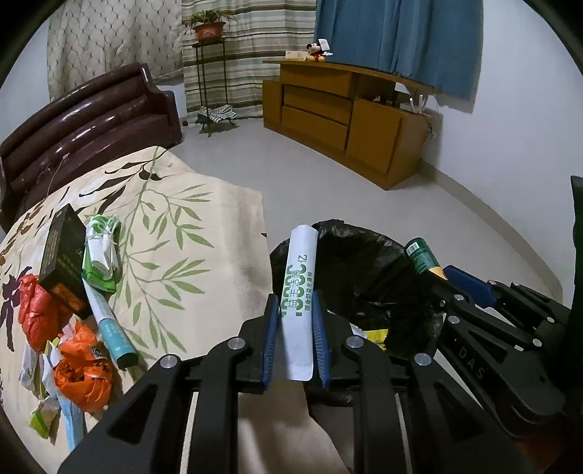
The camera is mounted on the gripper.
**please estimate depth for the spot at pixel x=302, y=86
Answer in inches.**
49.3

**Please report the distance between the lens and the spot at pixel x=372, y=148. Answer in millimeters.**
1156

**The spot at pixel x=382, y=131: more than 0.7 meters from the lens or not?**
Yep.

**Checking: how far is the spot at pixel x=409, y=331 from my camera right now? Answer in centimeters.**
26.7

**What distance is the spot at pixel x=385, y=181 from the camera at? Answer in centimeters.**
122.0

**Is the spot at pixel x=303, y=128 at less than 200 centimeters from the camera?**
Yep.

